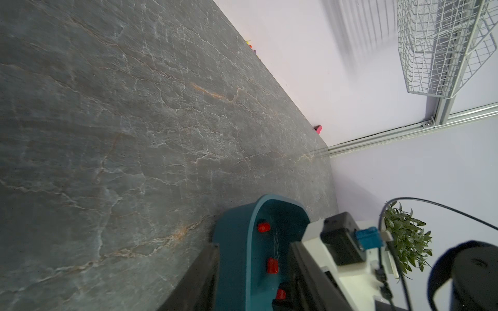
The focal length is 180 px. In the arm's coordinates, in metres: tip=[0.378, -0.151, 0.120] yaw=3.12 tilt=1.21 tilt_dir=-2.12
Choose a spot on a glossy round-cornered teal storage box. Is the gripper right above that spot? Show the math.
Glossy round-cornered teal storage box: at (248, 271)
Going straight down, the gripper lands at: (154, 251)
Offset right in the picture ≈ 0.041 m
Offset up in the picture ≈ -0.013 m
Picture right, in the arm's axes = (cos(yaw), sin(yaw)) = (cos(3.12), sin(3.12)) = (-1.000, 0.022)
Picture up, in the arm's axes = (-sin(yaw), cos(yaw)) = (-0.022, -1.000)
Move = offset right * picture right + offset up * picture up = 0.041 * (-1.000, 0.022) + (-0.013) * (-0.022, -1.000) = (-0.041, 0.014) m
Target = tip + move = (0.378, -0.151) + (-0.041, 0.014) = (0.337, -0.137) m
Length of the move = sqrt((-0.041)^2 + 0.014^2) = 0.043 m
Lined up (within 0.02 m)? 0.043 >= 0.02, so no
